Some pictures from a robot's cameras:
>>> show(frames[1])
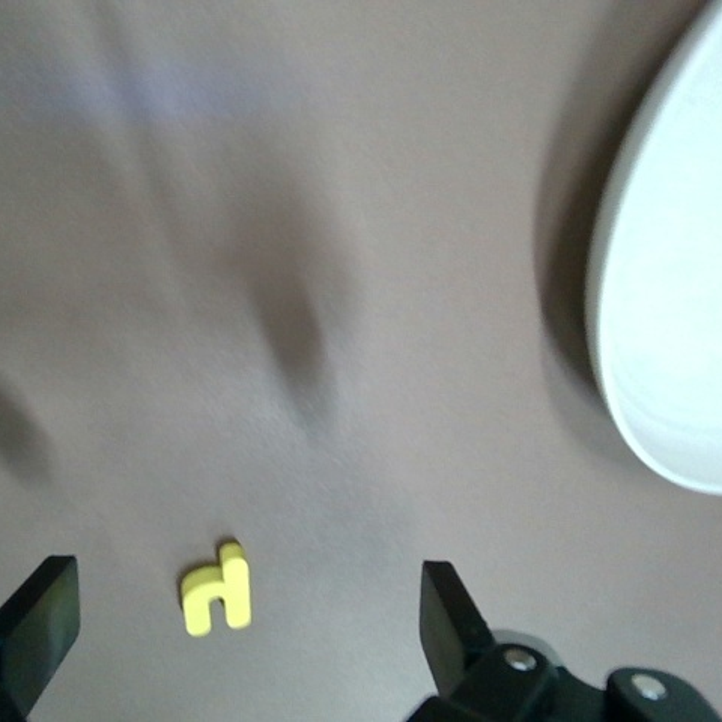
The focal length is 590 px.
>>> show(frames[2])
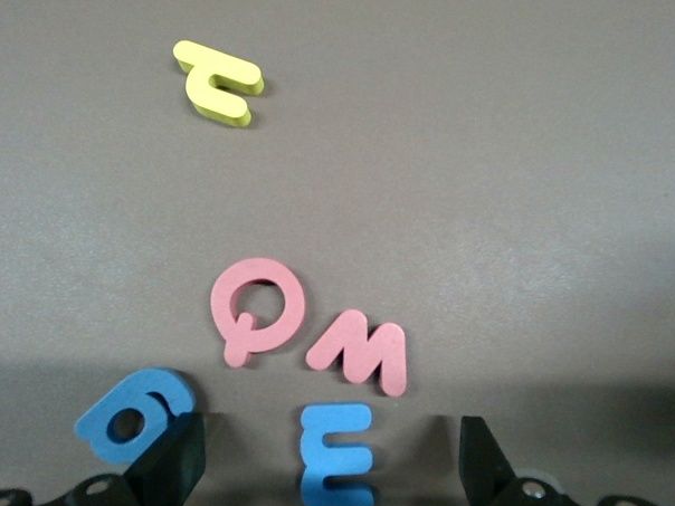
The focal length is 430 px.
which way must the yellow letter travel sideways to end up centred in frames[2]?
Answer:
right
